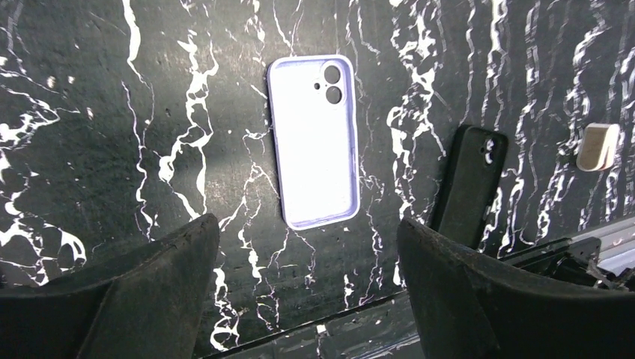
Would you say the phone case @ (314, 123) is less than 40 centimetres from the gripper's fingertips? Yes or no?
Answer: yes
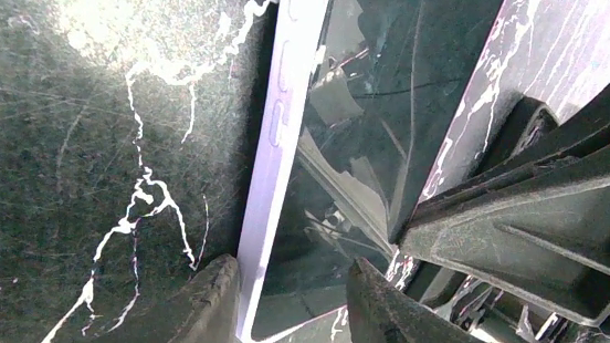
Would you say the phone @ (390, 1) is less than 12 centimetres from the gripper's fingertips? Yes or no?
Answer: yes
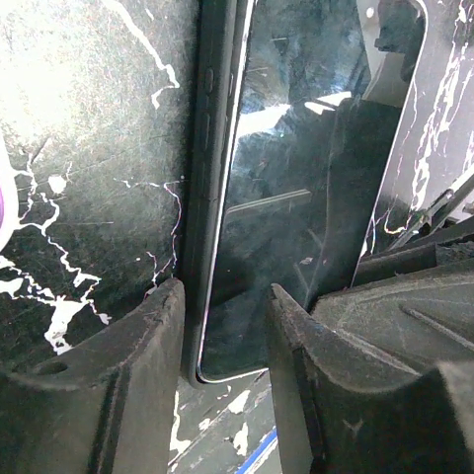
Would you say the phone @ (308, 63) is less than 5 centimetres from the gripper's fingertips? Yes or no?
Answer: no
